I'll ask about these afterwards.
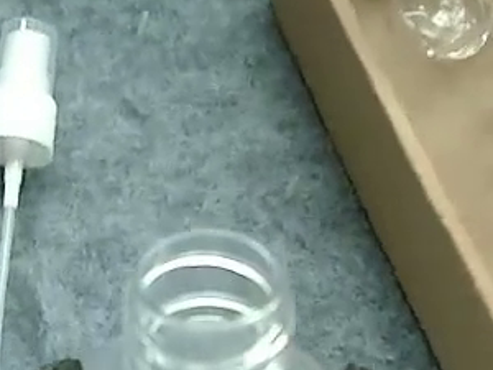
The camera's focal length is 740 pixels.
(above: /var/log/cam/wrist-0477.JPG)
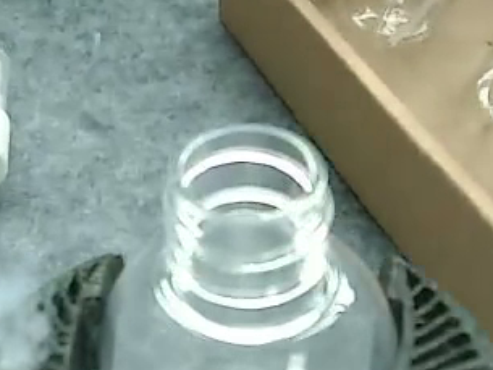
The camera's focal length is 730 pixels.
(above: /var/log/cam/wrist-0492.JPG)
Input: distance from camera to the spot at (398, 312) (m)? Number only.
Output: 0.111
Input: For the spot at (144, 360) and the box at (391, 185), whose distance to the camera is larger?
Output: box at (391, 185)
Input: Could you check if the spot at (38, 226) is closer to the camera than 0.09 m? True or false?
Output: False.
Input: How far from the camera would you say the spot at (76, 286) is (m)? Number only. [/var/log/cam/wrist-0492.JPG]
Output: 0.112
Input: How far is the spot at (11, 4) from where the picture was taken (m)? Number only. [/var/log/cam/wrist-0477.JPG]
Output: 0.246
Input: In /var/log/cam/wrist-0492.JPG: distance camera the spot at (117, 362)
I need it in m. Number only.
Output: 0.108
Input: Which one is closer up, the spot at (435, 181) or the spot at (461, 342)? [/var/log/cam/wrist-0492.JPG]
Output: spot at (461, 342)
